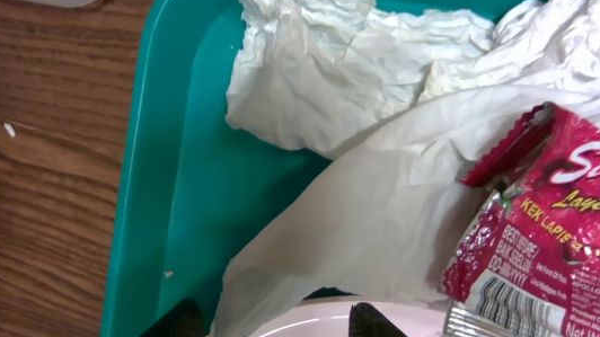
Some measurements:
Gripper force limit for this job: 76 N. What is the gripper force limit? The gripper force limit is 76 N.
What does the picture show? A teal tray on a wood-grain surface holds crumpled white paper or tissue, a red snack wrapper and part of a pale pink object, with dark gripper tips at the bottom edge.
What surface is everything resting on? It is resting on a brown wood-grain surface.
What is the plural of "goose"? Geese
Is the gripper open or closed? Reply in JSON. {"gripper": "open"}
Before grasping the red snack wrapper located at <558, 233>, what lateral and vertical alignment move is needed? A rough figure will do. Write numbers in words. right: eighty-one millimetres and up: fifteen millimetres
